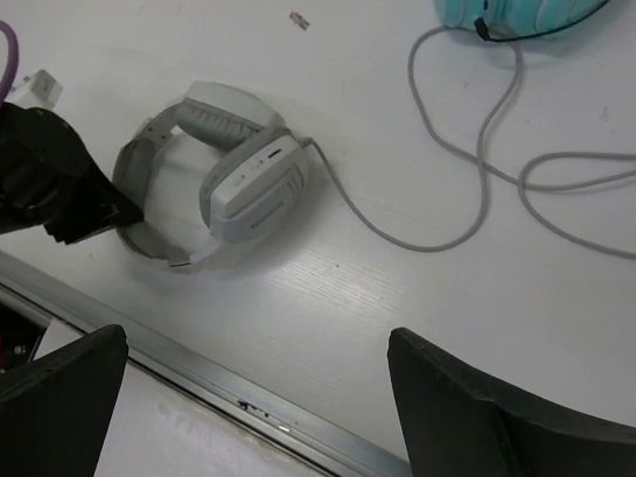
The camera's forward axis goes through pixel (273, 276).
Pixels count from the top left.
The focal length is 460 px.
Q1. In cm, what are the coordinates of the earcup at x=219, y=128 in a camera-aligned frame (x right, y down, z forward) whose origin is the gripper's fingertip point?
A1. (-4.3, -15.6, 27.6)

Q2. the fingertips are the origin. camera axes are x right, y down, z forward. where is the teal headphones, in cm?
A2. (21.4, -23.4, 23.0)

